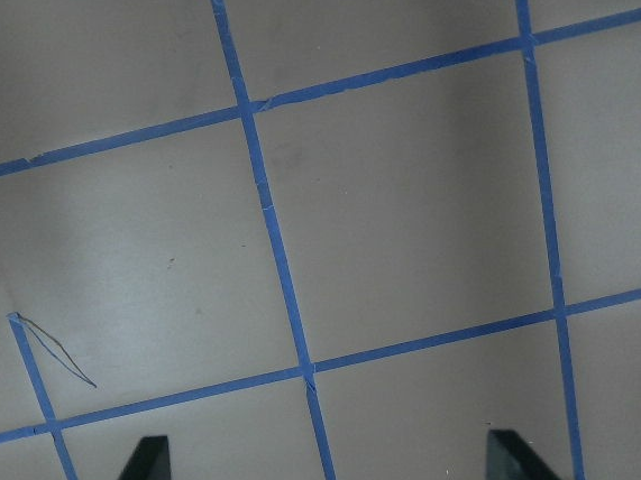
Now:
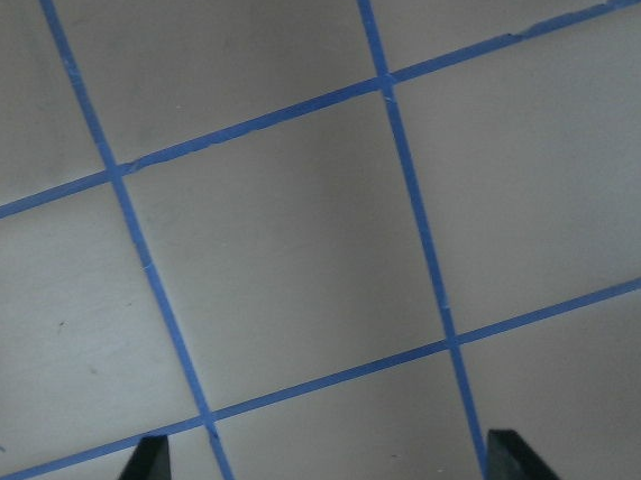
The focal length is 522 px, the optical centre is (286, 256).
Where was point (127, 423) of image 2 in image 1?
[224, 368]
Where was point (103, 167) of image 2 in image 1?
[235, 103]
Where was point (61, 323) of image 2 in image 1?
[171, 259]
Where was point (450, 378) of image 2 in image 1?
[553, 349]
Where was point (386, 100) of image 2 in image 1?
[526, 61]
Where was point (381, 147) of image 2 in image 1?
[515, 107]
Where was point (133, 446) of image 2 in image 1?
[226, 393]
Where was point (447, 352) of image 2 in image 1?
[553, 322]
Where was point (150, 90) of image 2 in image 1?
[293, 28]
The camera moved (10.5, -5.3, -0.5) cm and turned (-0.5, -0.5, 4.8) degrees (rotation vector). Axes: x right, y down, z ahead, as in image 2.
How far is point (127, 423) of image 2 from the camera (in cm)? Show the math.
In image 1: (224, 368)
Lens distortion: small
With the camera's turn undone = (224, 368) rotated by (0.5, 0.5, -4.8) degrees = (238, 368)
Parallax in x = 238 − 127 = 111 px
Pixels from centre = 238 − 286 = -48 px
Depth = (focal length × move right − pixels from centre × move ahead) ÷ parallax = (522 × 10.5 − (-48) × (-0.5)) ÷ 111 = (5481 − 24) ÷ 111 = 5457 ÷ 111 = 49.2 cm
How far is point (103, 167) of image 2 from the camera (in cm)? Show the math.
In image 1: (235, 103)
Lens distortion: small
With the camera's turn undone = (235, 103) rotated by (0.5, 0.5, -4.8) degrees = (227, 103)
Parallax in x = 227 − 103 = 124 px
Pixels from centre = 227 − 286 = -59 px
Depth = (focal length × move right − pixels from centre × move ahead) ÷ parallax = (522 × 10.5 − (-59) × (-0.5)) ÷ 124 = (5481 − 29.5) ÷ 124 = 5451.5 ÷ 124 = 44.0 cm
